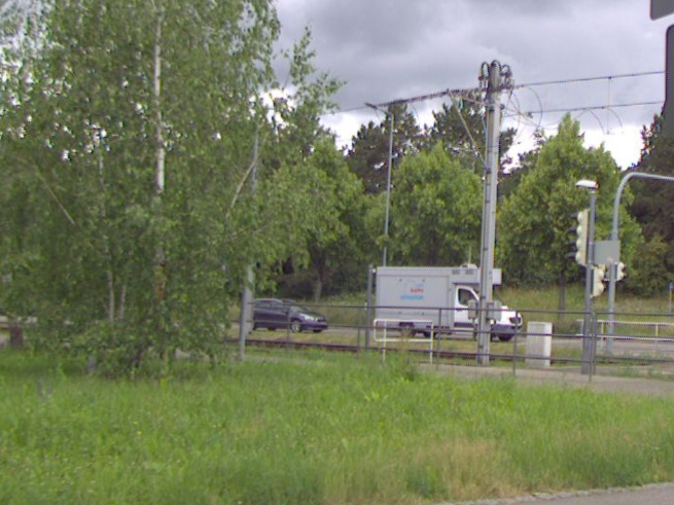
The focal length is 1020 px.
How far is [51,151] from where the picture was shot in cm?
1303

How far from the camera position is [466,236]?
185 ft

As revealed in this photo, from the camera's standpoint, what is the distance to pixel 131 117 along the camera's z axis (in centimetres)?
1347

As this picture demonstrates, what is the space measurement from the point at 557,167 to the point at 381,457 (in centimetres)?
4298

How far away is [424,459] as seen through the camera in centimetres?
752

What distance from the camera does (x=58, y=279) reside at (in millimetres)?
12709

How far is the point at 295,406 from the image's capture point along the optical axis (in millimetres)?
9773

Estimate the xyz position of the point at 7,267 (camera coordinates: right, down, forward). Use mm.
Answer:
(-3826, 179, 12140)

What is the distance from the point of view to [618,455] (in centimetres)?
804

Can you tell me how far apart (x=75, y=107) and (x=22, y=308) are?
269 centimetres

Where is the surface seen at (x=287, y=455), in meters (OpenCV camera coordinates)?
(-0.36, 1.47, 7.63)

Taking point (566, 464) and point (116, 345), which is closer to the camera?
point (566, 464)

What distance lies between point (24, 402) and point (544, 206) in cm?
4211

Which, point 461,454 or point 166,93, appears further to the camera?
point 166,93

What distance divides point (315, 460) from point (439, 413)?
279cm

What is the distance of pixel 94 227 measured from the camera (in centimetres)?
1175

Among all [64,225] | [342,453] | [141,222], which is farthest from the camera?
[64,225]

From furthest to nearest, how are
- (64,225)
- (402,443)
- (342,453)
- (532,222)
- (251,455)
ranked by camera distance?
1. (532,222)
2. (64,225)
3. (402,443)
4. (342,453)
5. (251,455)

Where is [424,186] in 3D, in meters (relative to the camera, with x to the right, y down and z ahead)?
(4.66, -3.33, 54.16)

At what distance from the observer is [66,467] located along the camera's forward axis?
7.23 meters

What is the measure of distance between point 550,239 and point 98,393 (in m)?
41.4

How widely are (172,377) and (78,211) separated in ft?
7.22

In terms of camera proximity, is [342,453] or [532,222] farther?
[532,222]
